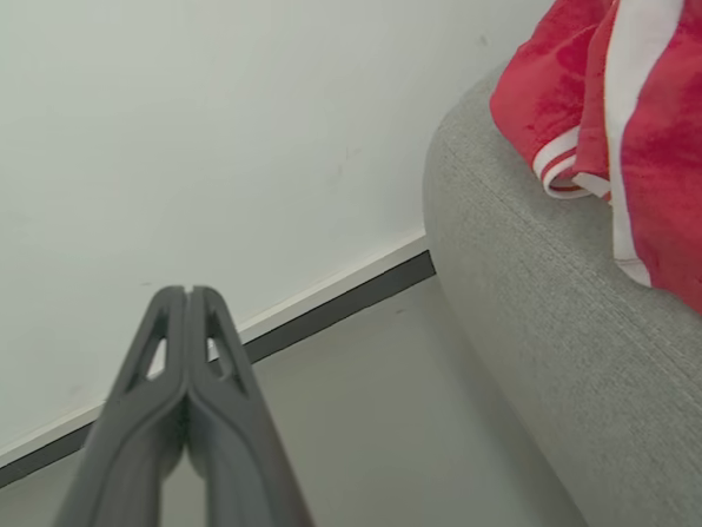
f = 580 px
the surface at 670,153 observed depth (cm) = 22.5
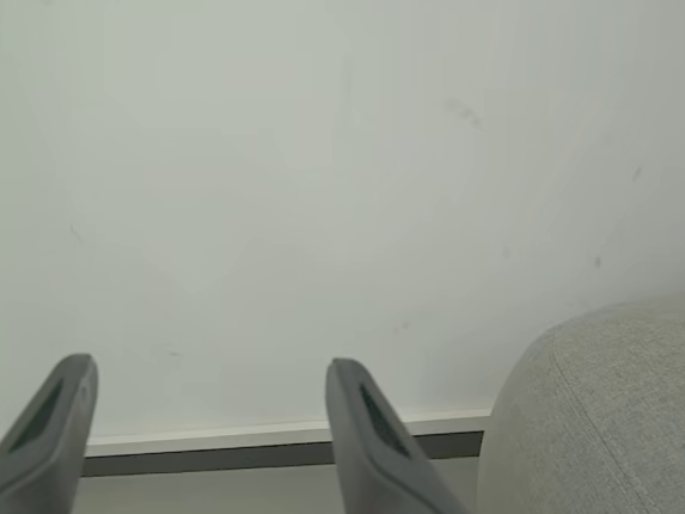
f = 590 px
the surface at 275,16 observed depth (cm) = 56.5
